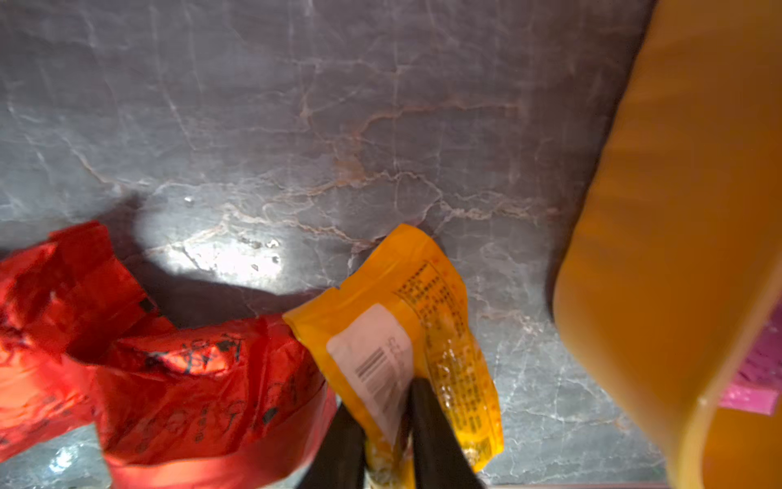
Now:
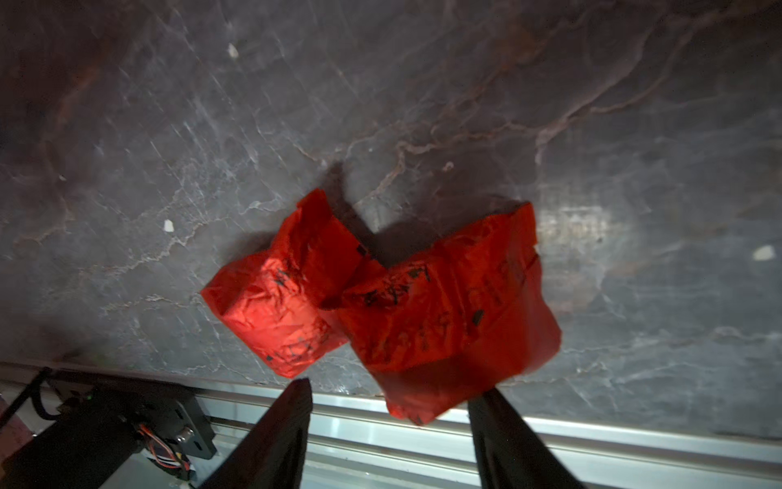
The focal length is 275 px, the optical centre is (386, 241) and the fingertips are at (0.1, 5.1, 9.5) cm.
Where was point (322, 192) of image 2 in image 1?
[103, 228]
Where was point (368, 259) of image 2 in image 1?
[154, 316]
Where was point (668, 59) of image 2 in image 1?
[438, 226]
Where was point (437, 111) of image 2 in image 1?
[274, 192]
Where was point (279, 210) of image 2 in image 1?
[11, 221]
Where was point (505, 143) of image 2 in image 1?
[327, 241]
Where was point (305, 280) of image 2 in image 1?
[27, 345]
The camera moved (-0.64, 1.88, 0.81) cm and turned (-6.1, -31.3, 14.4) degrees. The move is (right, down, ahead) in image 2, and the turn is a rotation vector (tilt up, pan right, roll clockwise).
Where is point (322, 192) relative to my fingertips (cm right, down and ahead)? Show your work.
Match in image 1: (103, 228)
Lens distortion: small
Without the rotation = (103, 228) rotated by (6.1, 31.3, -14.4) degrees = (315, 241)
Disparity in y = 241 - 192 = 49 px
Pixels from centre = 241 - 241 = 0 px
Depth = (focal length * move down - pixels from centre * move ahead) / disparity = (275 * 1.88 - 0 * 0.81) / 49 = (517 - 0) / 49 = 517 / 49 = 10.6 cm
Right of the camera = (x - centre x) * depth / focal length = (322 - 386) * 10.6 / 275 = -2.5 cm
Down from the camera = (y - centre y) * depth / focal length = (192 - 241) * 10.6 / 275 = -1.9 cm
From the fingertips = (right, down, depth) - fingertips = (-2.5, -1.9, 10.6) - (0.1, 5.1, 9.5) = (-2.6, -7.0, 1.1) cm
If I closed now, would that point be between the fingertips? no
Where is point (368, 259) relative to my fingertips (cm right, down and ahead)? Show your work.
Match in image 1: (154, 316)
Lens distortion: small
Without the rotation = (154, 316) rotated by (6.1, 31.3, -14.4) degrees = (360, 298)
Disparity in y = 298 - 259 = 39 px
Pixels from centre = 298 - 241 = 57 px
Depth = (focal length * move down - pixels from centre * move ahead) / disparity = (275 * 1.88 - 57 * 0.81) / 39 = (517 - 46.17) / 39 = 470.83 / 39 = 12.1 cm
Right of the camera = (x - centre x) * depth / focal length = (368 - 386) * 12.1 / 275 = -0.8 cm
Down from the camera = (y - centre y) * depth / focal length = (259 - 241) * 12.1 / 275 = 0.8 cm
From the fingertips = (right, down, depth) - fingertips = (-0.8, 0.8, 12.1) - (0.1, 5.1, 9.5) = (-0.9, -4.3, 2.6) cm
If I closed now, would that point be between the fingertips? no
